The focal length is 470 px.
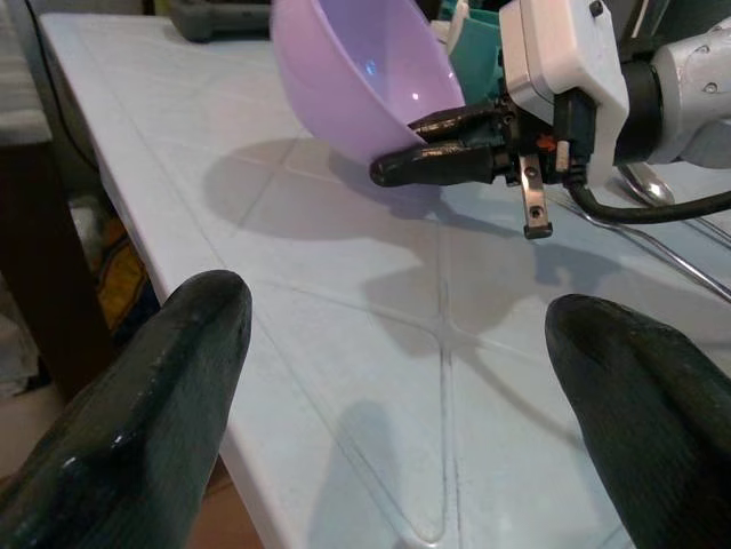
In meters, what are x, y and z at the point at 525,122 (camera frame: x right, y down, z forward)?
(0.068, -0.067, 0.203)

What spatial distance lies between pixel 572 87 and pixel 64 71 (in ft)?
1.419

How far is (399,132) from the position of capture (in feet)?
0.757

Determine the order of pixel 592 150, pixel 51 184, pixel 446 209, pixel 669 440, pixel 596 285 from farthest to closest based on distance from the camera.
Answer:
pixel 51 184, pixel 446 209, pixel 596 285, pixel 592 150, pixel 669 440

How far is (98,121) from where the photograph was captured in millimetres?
328

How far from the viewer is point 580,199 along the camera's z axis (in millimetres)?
177

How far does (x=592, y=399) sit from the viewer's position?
83 mm

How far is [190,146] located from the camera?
0.313 meters

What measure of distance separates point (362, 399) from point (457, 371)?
43 mm

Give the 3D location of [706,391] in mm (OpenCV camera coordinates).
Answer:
(45, 16, 62)

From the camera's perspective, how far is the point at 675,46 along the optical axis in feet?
0.645

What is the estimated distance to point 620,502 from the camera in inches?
2.98

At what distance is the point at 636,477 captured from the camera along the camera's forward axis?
71 millimetres

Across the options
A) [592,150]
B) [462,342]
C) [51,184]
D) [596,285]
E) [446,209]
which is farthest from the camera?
[51,184]

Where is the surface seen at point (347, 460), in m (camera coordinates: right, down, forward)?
(-0.007, 0.061, 0.154)

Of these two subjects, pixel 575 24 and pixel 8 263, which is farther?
pixel 8 263

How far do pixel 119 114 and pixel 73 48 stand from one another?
0.612 ft

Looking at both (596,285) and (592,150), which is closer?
(592,150)

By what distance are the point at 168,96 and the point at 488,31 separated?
0.838 feet

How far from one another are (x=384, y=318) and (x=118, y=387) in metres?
0.154

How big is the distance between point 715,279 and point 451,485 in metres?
0.223

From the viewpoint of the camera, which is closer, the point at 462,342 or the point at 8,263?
the point at 462,342

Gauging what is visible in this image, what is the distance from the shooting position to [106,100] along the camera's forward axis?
14.22 inches
